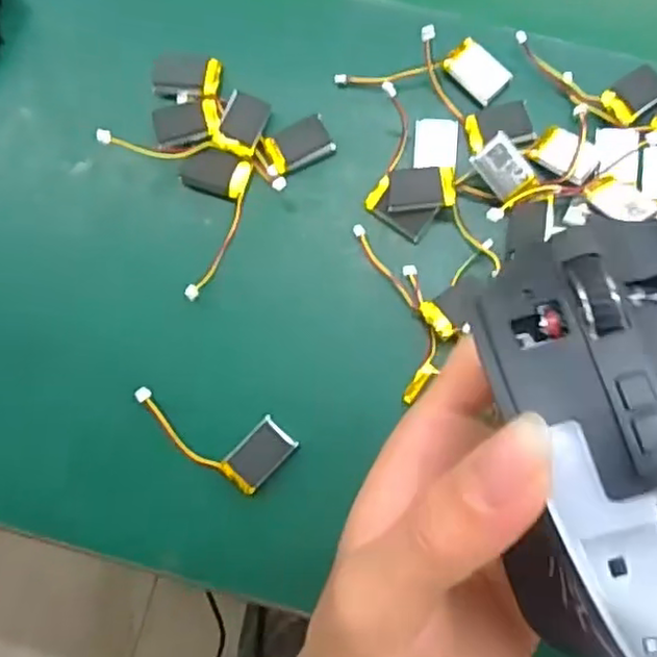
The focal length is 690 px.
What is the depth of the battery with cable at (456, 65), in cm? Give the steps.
Opposite edges: (335, 75), (494, 99)
True size ~ 8.0 cm
Size in pixels = sqrt((494 - 335)**2 + (99 - 75)**2) = 161 px
Distance from the camera = focal length * true size / size in pixels = 690 * 8.0 / 161 = 34.3 cm
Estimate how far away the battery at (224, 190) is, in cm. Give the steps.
Opposite edges: (225, 151), (185, 298)
True size ~ 7.3 cm
Size in pixels = sqrt((225 - 185)**2 + (298 - 151)**2) = 152 px
Distance from the camera = focal length * true size / size in pixels = 690 * 7.3 / 152 = 33.1 cm
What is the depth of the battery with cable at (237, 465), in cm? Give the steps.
Opposite edges: (141, 387), (277, 470)
True size ~ 7.3 cm
Size in pixels = sqrt((277 - 141)**2 + (470 - 387)**2) = 159 px
Distance from the camera = focal length * true size / size in pixels = 690 * 7.3 / 159 = 31.7 cm
